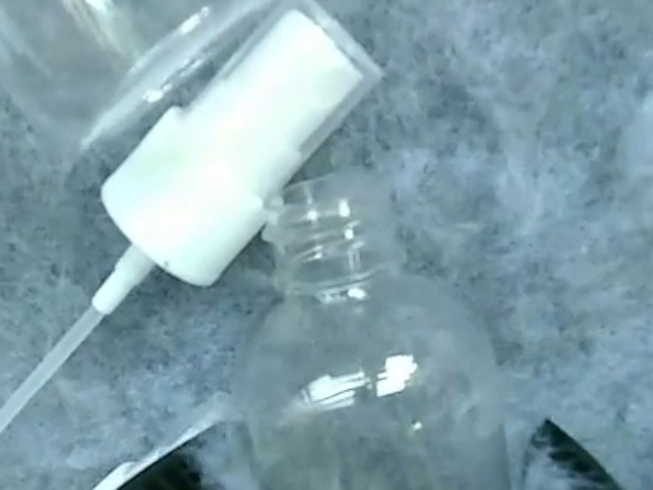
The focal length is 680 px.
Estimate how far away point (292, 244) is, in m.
0.11
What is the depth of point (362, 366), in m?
0.11
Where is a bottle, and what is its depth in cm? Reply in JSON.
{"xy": [368, 389], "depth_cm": 10.9}
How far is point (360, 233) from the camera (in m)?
0.11
